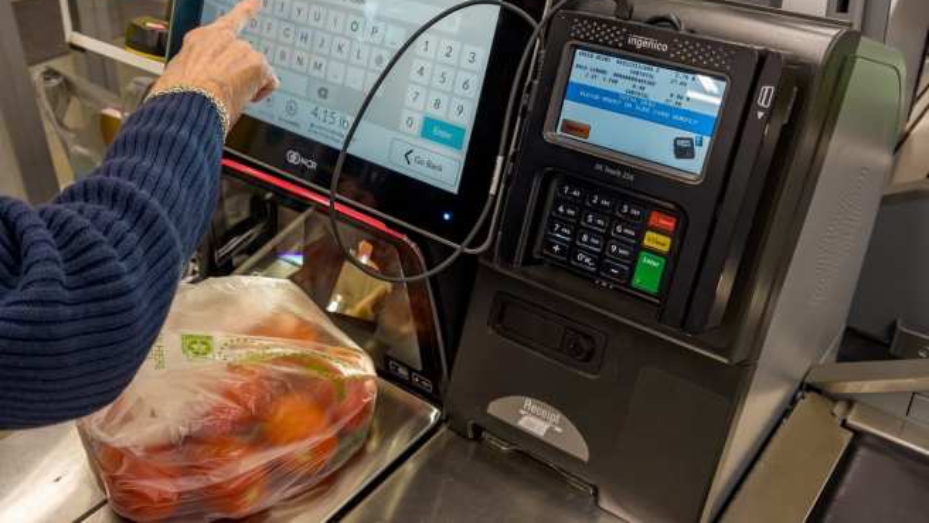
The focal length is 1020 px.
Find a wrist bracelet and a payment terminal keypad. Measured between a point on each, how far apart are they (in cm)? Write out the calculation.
Wrist bracelet: at (203, 92), depth ≈ 67.9 cm
Payment terminal keypad: at (611, 237), depth ≈ 65.1 cm
Offset across the image ≈ 28.2 cm
Depth offset = 67.9 - 65.1 = 2.8 cm
Total distance = √(offset across the image² + depth offset²) = √(28.2² + 2.8²) = 28.3 cm
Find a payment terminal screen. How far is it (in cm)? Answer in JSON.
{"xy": [642, 109], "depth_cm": 62.9}
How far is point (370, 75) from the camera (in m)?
0.788
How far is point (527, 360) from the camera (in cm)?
74.1
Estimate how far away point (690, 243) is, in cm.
61.4
